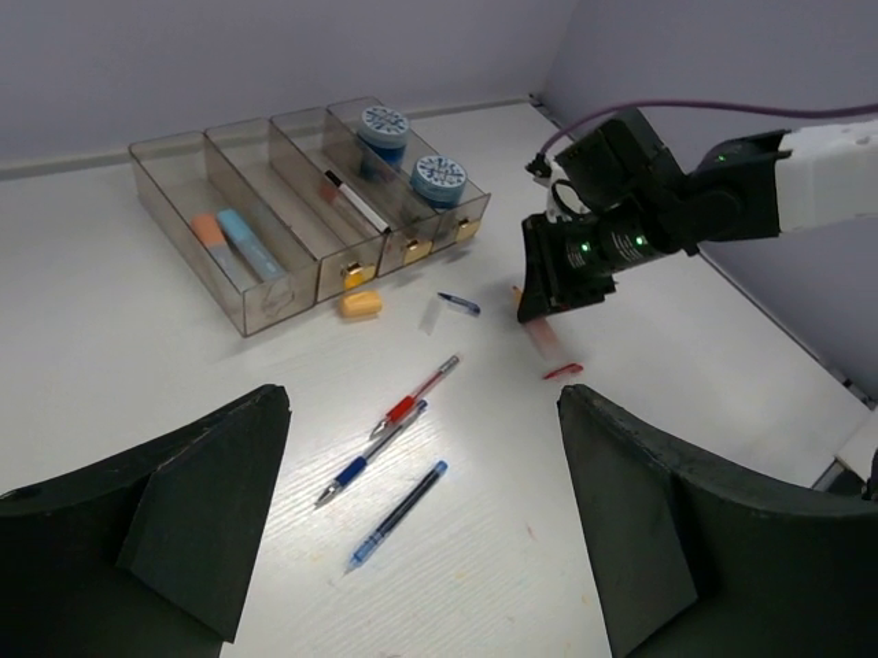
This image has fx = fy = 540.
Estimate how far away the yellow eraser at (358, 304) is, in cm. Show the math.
Actual span ≈ 4.1 cm
Endpoints: (340, 307), (380, 301)
Span in the image = √((380 − 340)² + (307 − 301)²) = 40 px
Depth = focal length × actual span / span in the image = 540 × 4.1 / 40 = 55.4 cm
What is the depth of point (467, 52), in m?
0.812
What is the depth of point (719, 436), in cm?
57.6
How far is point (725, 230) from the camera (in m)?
0.394
